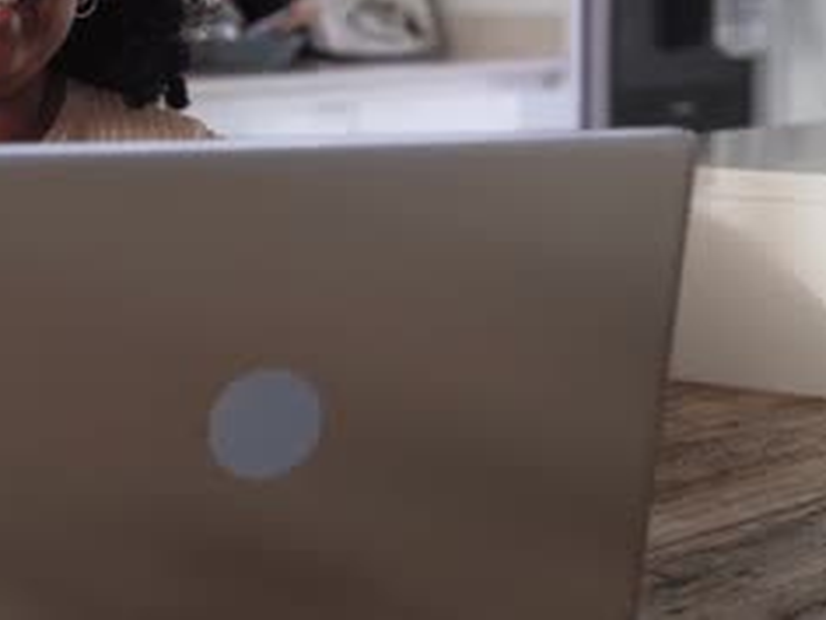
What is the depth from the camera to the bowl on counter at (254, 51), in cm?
409.0
